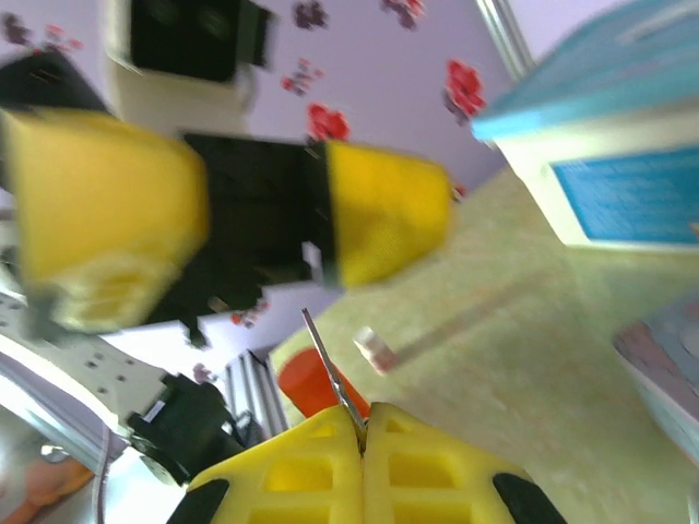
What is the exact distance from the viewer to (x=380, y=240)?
0.145 metres

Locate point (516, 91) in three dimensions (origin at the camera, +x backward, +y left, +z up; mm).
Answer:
(-440, -170, 179)

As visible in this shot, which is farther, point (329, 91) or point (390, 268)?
point (329, 91)

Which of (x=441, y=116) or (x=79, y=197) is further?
(x=441, y=116)

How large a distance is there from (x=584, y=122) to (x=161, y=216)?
35.5cm

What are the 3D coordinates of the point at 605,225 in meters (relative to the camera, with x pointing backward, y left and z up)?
(-0.415, -0.249, 0.037)

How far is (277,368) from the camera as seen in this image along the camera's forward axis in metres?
0.655

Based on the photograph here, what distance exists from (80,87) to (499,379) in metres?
0.377

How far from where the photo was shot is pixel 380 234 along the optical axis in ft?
0.475

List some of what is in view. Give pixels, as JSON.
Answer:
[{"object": "key", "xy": [331, 370]}]

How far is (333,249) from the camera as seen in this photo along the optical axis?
0.546 ft

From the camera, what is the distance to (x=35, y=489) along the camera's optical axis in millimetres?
701

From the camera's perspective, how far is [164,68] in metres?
0.150

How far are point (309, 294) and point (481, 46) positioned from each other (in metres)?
0.565

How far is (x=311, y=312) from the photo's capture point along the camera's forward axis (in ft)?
2.604

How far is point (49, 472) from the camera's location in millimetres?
713

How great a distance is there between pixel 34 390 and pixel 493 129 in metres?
0.798

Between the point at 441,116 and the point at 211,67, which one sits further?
the point at 441,116
